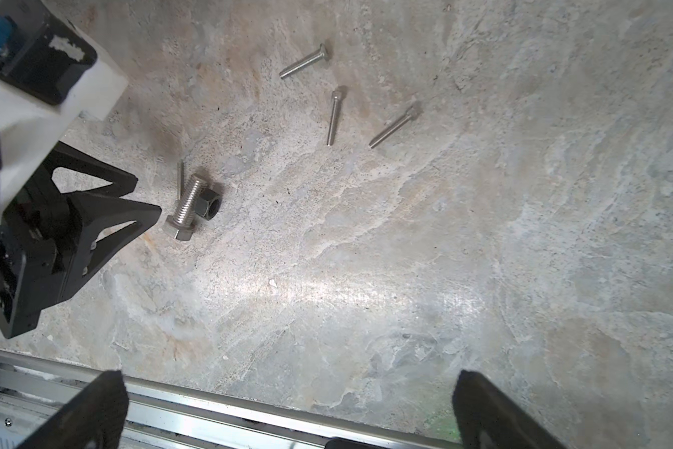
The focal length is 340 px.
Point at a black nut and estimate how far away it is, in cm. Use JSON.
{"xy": [209, 201], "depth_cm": 25.7}
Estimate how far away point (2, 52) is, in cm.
14.3
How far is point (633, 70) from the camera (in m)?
0.182
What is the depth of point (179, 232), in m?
0.268
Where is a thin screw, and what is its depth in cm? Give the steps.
Position in the image: (319, 54)
Edge pixels: (281, 71), (326, 50)
Size in the image = √((326 − 281)² + (71 − 50)²) = 50 px
Actual size ≈ 3.5 cm
Distance = focal length × actual size / size in the image = 340 × 3.5 / 50 = 23.8 cm
